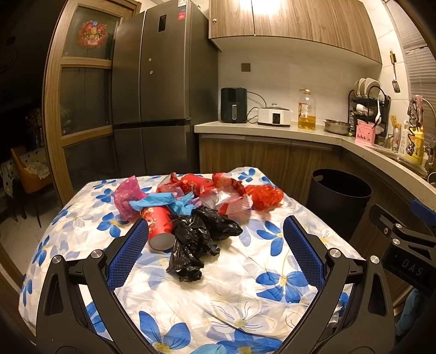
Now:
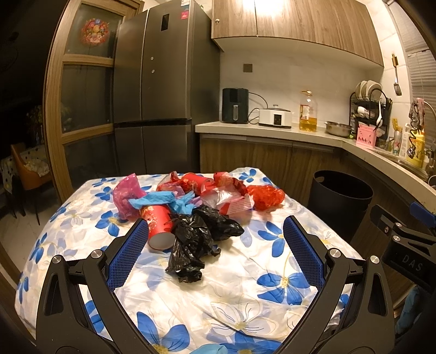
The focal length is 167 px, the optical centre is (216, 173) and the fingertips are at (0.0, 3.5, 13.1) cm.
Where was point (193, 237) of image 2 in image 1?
[192, 237]
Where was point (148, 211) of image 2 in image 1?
[148, 213]
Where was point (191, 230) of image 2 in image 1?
[191, 231]
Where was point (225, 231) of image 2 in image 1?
[224, 231]
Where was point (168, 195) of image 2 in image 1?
[168, 196]
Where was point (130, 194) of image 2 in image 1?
[130, 196]
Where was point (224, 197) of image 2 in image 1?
[223, 197]
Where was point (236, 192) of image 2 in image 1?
[234, 193]
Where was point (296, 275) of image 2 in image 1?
[295, 273]
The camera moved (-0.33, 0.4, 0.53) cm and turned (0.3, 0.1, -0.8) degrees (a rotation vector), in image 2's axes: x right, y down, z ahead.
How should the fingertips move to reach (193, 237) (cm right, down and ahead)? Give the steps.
Same point in image 1: (192, 237)
Lens distortion: small
With the camera's turn undone = (192, 237) rotated by (-0.3, -0.1, 0.8) degrees = (191, 238)
Shift in x = 191 − 193 = -2 px, too small to triangulate
Estimated depth ≈ 24.4 cm
Right of the camera ≈ -3.5 cm
Down from the camera ≈ 10.0 cm
Offset = (right, down, depth) − fingertips = (-3.5, 10.0, 24.4) − (0.0, 3.5, 13.1) = (-3.5, 6.5, 11.3) cm
Would closing now pinch that exact spot? no
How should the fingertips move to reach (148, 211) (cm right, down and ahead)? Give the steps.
Same point in image 1: (148, 213)
Lens distortion: small
With the camera's turn undone = (148, 213) rotated by (-0.3, -0.1, 0.8) degrees = (147, 213)
Shift in y = 213 − 211 = 2 px, too small to triangulate
Estimated depth ≈ 29.0 cm
Right of the camera ≈ -12.8 cm
Down from the camera ≈ 7.3 cm
Offset = (right, down, depth) − fingertips = (-12.8, 7.3, 29.0) − (0.0, 3.5, 13.1) = (-12.8, 3.8, 15.9) cm
Would closing now pinch that exact spot? no
